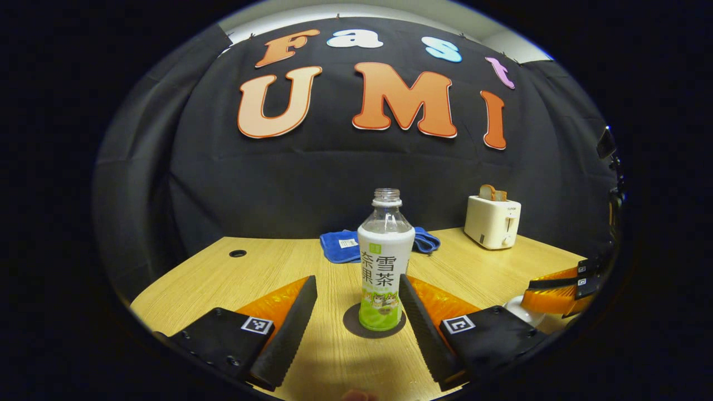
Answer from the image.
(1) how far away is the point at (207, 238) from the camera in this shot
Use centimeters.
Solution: 50.6cm
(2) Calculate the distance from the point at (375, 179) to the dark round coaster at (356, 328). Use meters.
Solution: 0.442m
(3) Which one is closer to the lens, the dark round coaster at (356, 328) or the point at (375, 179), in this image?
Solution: the dark round coaster at (356, 328)
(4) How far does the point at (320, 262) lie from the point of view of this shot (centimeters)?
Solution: 40.3cm
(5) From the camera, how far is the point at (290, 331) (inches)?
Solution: 2.8in
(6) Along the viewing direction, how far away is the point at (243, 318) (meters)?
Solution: 0.063m
